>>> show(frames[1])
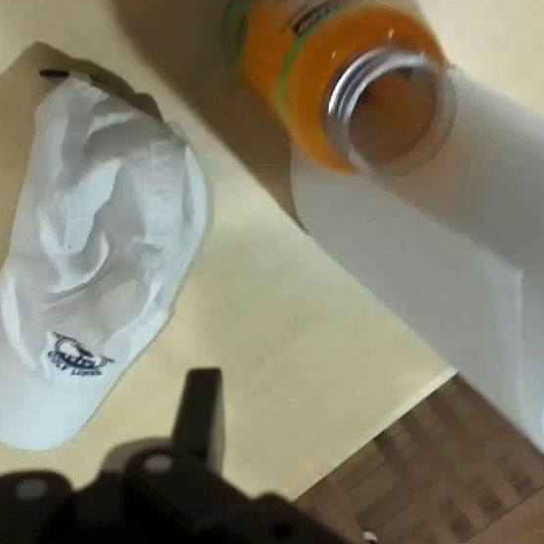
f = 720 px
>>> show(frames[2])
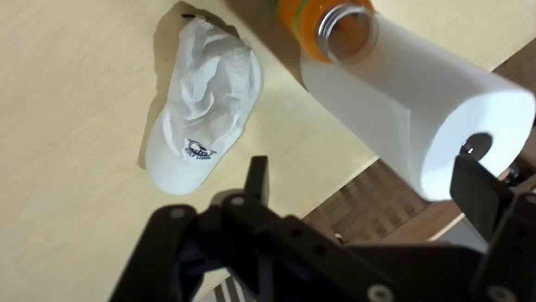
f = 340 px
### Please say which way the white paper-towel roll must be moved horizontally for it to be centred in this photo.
Left

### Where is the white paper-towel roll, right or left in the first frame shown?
Right

